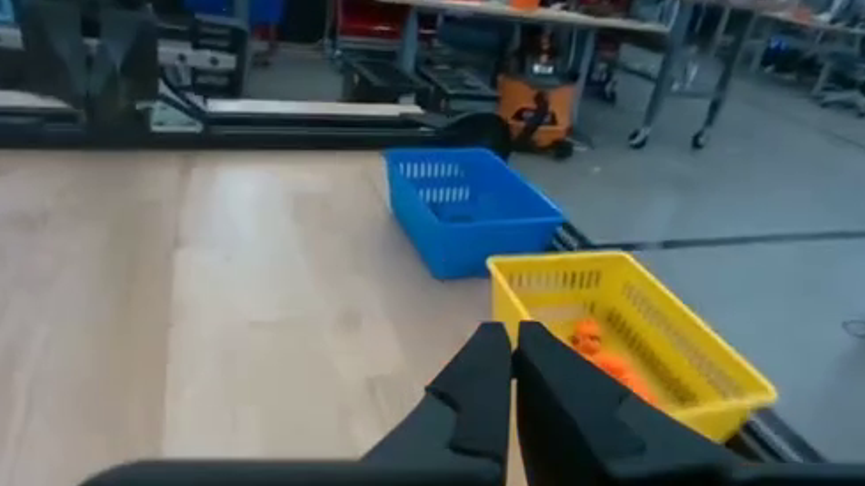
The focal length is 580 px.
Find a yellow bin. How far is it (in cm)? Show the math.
Position in the image: (688, 350)
Endpoints: (487, 260), (777, 396)
Apparent size = √((777 − 487)² + (396 − 260)²) = 320 px
Real size ≈ 18.4 cm
Depth = focal length × real size ÷ apparent size = 580 × 18.4 ÷ 320 = 33.4 cm
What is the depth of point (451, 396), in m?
0.073
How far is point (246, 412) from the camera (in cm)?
31.6
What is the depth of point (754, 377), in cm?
31.6
